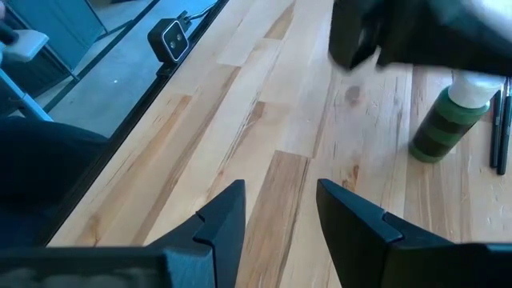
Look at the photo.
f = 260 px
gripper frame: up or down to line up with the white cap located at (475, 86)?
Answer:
Move the gripper up.
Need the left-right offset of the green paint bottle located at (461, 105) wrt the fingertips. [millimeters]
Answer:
Close to 141 mm to the right.
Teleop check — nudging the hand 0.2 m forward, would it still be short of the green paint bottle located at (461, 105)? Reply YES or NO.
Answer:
NO.
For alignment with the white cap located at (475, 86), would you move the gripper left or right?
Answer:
Easy: right.
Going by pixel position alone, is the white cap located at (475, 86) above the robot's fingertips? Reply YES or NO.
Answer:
YES.
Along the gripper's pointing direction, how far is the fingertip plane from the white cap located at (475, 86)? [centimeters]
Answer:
That'd be 8.6 cm.
